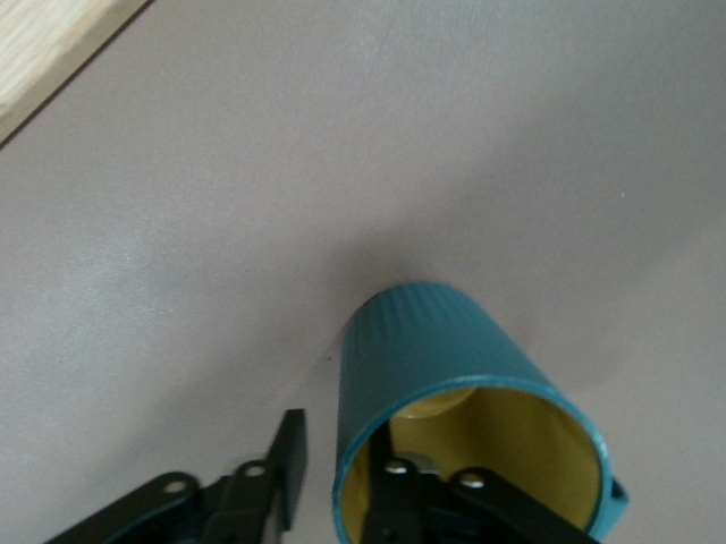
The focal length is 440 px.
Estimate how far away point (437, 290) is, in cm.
19.5
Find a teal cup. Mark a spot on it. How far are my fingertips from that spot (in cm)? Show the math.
Where the fingertips would meet: pixel (336, 433), depth ≈ 16.4 cm
Teal cup: pixel (429, 367), depth ≈ 12.6 cm
Ahead = object depth - fingertip depth = 12.6 - 16.4 = -3.8 cm
Right of the fingertips ≈ 2.9 cm
Down from the fingertips ≈ -3.3 cm
Total distance = √(ahead² + right² + down²) = √((-3.8)² + 2.9² + (-3.3)²) = 5.8 cm
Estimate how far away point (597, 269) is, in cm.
20.6
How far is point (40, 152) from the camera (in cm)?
18.2
